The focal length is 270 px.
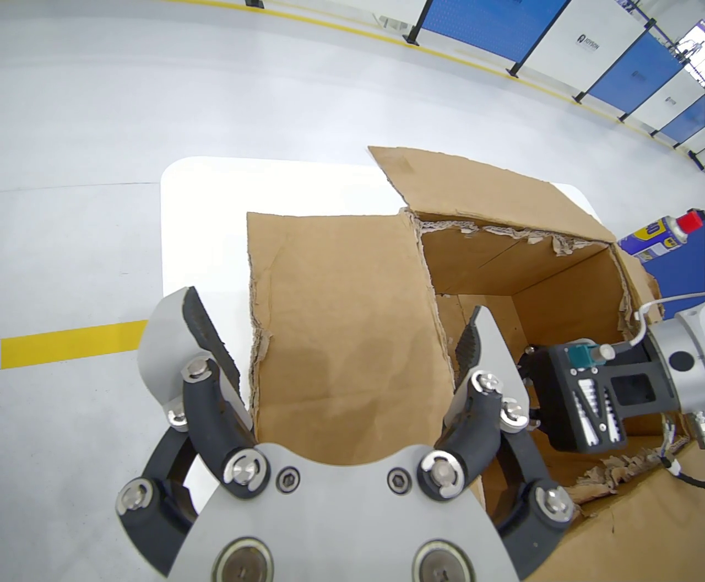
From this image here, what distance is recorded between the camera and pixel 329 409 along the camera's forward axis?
0.14 metres

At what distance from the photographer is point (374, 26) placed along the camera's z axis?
2225mm

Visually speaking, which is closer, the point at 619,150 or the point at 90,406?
the point at 90,406

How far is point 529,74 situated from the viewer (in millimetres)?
2813

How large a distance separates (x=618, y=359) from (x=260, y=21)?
269.4cm

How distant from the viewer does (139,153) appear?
1.10 m

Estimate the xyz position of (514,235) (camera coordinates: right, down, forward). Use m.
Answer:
(0.173, -0.061, 0.258)

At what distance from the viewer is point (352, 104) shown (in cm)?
166.5

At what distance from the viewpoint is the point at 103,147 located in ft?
3.47

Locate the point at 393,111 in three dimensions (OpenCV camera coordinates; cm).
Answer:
(35.7, -127.2, 177.6)

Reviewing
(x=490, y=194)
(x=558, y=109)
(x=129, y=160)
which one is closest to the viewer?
(x=490, y=194)

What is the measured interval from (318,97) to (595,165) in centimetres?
285.9

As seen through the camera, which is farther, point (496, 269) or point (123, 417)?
point (123, 417)

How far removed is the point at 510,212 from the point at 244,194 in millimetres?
314

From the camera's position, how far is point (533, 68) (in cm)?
277.2

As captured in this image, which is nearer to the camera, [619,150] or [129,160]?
[129,160]

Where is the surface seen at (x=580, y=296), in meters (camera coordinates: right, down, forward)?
(0.313, 0.001, 0.330)

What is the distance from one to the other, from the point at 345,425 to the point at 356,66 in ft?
8.07

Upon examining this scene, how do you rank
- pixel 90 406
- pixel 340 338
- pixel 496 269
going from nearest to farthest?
pixel 340 338
pixel 496 269
pixel 90 406

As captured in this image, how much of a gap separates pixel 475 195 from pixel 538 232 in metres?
0.09

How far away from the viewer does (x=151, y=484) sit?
0.214ft

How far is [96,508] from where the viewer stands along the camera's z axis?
62.6cm

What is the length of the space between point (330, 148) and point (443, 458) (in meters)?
1.64
